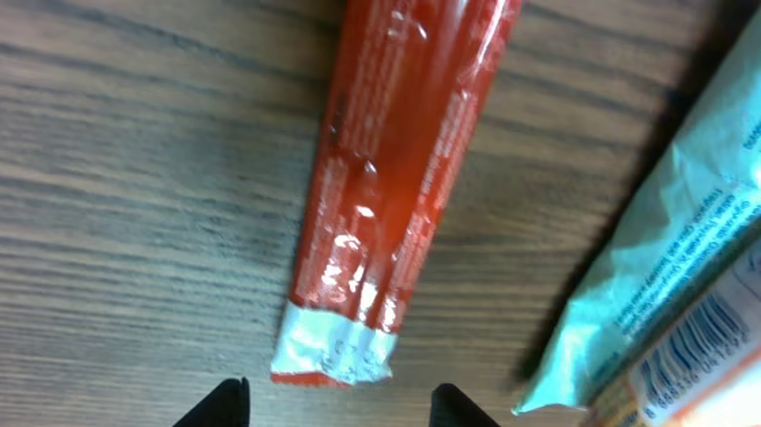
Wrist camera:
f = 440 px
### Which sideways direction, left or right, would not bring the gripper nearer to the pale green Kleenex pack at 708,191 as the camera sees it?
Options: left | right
left

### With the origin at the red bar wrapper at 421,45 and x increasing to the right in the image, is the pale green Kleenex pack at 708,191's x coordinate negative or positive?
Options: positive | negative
positive

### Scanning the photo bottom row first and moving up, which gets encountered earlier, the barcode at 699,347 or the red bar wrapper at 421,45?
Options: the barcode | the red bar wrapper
the barcode

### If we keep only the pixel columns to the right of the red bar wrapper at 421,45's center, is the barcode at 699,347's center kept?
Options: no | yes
yes

